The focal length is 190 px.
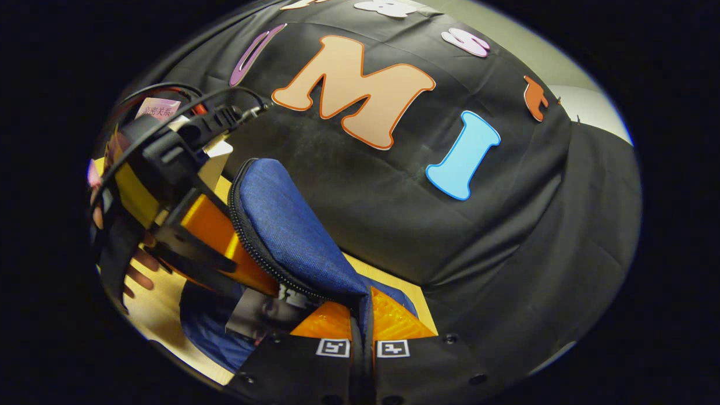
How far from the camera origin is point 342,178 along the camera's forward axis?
0.491 meters

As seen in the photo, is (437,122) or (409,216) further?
(409,216)

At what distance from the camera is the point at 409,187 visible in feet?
1.603

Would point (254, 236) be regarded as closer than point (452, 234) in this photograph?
Yes

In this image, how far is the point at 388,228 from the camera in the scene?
1.734 ft

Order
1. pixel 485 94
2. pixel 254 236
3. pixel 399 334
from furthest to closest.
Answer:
1. pixel 485 94
2. pixel 254 236
3. pixel 399 334

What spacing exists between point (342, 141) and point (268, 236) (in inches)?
16.21

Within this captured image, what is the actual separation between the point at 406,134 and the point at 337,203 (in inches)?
11.12

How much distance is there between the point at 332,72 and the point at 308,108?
131 mm

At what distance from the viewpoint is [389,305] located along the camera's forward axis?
0.100m

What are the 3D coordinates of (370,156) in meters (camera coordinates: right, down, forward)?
(0.026, -0.136, 0.465)

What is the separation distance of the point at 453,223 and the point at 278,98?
0.661 m

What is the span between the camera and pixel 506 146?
43.9 cm

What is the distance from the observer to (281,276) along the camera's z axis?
9.3 cm

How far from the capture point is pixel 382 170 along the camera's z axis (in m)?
0.477

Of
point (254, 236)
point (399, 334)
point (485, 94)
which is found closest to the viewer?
point (399, 334)

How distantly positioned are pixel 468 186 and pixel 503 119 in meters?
0.304

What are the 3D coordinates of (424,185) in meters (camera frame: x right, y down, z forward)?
(0.175, -0.053, 0.485)

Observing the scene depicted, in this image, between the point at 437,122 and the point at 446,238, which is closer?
the point at 437,122

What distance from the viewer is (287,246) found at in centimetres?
9.9

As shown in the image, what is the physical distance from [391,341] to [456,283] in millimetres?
697

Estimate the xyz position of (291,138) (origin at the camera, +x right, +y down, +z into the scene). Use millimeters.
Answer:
(-191, -202, 463)

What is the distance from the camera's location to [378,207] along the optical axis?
1.672ft
